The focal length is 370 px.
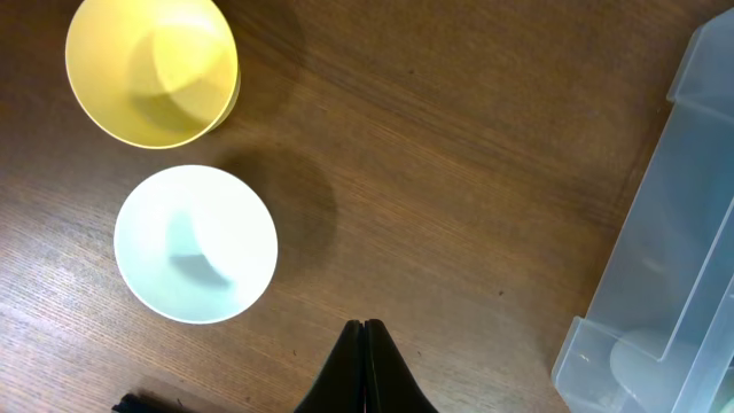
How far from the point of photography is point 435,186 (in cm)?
32.2

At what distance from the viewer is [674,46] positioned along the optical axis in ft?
1.036

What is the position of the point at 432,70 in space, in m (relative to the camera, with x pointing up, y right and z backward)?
(0.115, 0.054, -0.313)

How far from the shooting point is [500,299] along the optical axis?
334mm

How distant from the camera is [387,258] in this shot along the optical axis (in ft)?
1.075

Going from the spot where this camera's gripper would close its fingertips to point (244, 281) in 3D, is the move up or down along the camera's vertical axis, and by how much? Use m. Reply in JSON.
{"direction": "down", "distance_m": 0.029}

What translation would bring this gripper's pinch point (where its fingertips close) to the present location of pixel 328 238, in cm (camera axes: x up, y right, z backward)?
(0.7, -3.4, -22.9)

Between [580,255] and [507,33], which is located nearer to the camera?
[507,33]

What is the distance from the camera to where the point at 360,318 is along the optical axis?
332 mm

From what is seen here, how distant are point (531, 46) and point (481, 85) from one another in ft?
0.176

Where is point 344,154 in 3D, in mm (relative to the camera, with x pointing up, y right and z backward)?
(45, -20, -317)

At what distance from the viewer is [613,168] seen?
0.325 m

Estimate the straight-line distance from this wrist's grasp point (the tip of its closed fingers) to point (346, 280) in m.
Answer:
0.236

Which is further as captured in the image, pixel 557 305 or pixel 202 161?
pixel 557 305

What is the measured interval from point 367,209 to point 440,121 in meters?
0.098

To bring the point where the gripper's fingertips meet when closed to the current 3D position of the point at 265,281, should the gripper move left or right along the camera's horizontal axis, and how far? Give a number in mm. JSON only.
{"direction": "left", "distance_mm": 78}

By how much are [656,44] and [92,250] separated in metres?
0.517

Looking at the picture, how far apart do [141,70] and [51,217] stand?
14.9 cm

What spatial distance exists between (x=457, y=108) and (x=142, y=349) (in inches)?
13.69

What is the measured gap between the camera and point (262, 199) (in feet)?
1.047

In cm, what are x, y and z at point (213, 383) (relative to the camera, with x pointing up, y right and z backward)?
(-15.9, -14.0, -33.4)

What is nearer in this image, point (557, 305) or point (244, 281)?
point (244, 281)

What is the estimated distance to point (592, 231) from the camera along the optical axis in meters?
0.330

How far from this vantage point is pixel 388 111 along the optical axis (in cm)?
31.5

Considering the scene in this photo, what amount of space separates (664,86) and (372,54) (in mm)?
255
